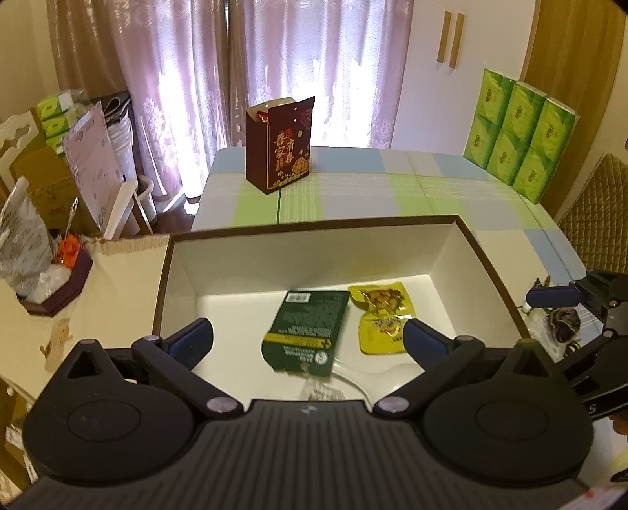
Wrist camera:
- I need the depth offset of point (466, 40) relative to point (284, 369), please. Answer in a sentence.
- The depth gap between point (284, 369) and the farther point (466, 40) is 38.0 cm.
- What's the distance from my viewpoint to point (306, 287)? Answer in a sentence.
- The camera is separated from point (306, 287) by 38.8 cm.
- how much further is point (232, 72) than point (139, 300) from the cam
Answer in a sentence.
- The difference in camera distance, point (232, 72) minus point (139, 300), is 50.3 cm.
